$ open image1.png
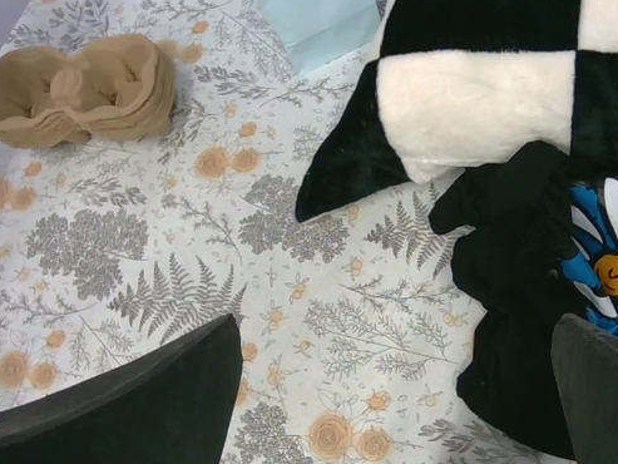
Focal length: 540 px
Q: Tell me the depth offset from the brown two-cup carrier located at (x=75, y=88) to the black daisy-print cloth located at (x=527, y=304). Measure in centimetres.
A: approximately -20.7 cm
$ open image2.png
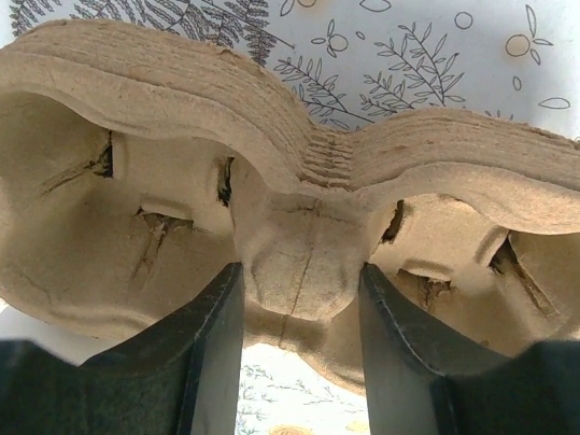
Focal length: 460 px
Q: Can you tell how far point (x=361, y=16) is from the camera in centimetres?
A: approximately 16.4 cm
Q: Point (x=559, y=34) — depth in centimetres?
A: approximately 15.7 cm
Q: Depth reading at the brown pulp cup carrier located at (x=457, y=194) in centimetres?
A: approximately 11.6 cm
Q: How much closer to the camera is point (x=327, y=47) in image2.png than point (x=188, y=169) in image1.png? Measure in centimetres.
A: 47.3 cm
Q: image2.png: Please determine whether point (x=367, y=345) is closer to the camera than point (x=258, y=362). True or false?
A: true
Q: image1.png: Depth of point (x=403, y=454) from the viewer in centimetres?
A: approximately 46.3 cm
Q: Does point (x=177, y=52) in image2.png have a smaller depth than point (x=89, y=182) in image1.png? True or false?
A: true
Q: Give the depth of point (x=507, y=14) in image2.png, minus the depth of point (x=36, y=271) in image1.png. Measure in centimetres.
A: -50.3 cm
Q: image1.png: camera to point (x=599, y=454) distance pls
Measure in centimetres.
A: approximately 10.3 cm
